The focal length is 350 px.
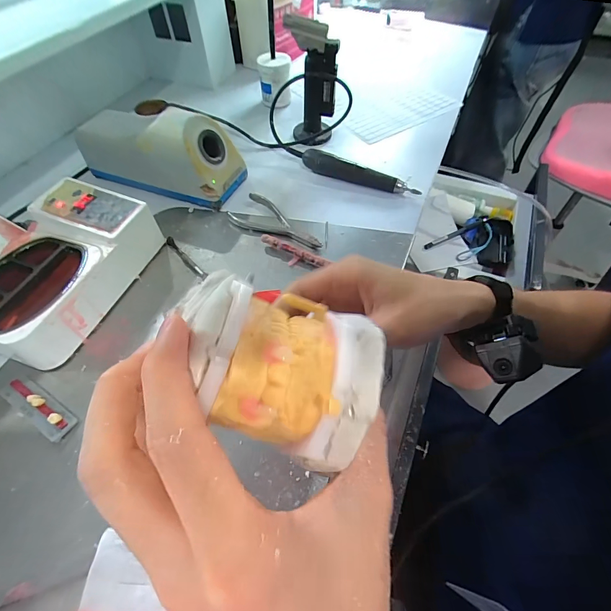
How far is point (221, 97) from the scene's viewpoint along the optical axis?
27.80 inches

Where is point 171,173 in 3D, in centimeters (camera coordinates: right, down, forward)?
(-17.1, -16.8, 43.9)

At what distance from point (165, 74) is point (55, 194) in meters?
0.475

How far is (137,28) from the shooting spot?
629 millimetres

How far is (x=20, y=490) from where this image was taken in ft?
0.882

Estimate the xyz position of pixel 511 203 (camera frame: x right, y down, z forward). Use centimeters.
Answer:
(40.2, -20.0, 67.7)

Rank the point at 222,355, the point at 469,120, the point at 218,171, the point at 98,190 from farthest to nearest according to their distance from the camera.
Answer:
the point at 469,120, the point at 218,171, the point at 98,190, the point at 222,355

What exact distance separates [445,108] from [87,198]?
1.925 feet

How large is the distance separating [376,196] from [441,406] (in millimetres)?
353

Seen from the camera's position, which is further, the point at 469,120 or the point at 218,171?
the point at 469,120

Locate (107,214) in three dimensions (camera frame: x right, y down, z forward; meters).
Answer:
(-0.210, -0.097, 0.365)

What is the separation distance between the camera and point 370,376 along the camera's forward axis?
0.139 metres

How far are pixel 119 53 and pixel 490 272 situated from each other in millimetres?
805

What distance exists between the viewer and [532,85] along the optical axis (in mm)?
1068

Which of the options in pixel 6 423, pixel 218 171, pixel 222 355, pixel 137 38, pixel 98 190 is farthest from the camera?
pixel 137 38

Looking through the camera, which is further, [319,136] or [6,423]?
[319,136]

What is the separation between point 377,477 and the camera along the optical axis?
0.467 ft

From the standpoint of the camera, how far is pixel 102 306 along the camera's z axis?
355 mm

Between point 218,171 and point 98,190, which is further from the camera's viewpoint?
point 218,171

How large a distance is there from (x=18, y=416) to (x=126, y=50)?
2.291 ft

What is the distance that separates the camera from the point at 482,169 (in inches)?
53.77

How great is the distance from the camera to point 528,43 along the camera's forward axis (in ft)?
3.143

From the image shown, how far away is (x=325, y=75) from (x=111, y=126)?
0.989ft
